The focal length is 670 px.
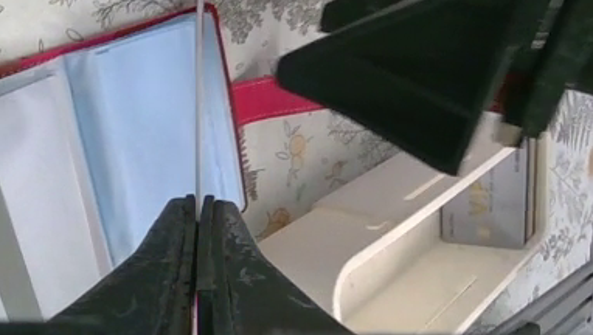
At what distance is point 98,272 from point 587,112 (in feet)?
2.14

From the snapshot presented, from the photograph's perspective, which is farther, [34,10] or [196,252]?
[34,10]

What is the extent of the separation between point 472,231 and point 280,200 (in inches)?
7.80

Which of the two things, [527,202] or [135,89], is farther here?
[527,202]

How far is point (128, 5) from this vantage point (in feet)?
0.86

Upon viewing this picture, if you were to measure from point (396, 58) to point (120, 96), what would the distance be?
103 mm

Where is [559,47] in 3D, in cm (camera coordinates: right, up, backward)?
(8.4, 3.9, -22.7)

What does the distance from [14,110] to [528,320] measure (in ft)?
1.99

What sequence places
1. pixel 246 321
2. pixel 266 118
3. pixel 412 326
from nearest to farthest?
pixel 246 321 < pixel 266 118 < pixel 412 326

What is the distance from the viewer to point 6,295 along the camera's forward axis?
22.8cm

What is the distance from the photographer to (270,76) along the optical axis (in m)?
0.33

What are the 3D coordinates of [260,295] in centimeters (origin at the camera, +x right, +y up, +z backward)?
(-0.5, -1.7, -9.0)

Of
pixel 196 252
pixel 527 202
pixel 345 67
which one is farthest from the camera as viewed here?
pixel 527 202

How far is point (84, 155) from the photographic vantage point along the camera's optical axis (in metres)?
0.24

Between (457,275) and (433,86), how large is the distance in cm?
25.1

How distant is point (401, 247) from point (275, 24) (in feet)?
0.65

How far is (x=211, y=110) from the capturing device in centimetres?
29.6

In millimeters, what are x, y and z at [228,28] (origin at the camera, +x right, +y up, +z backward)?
(-32, 65, -310)

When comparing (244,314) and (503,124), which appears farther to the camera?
(503,124)

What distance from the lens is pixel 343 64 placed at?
0.25 meters

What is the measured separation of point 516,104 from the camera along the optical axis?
9.72 inches

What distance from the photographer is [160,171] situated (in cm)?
28.3

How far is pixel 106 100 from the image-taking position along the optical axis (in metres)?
0.24
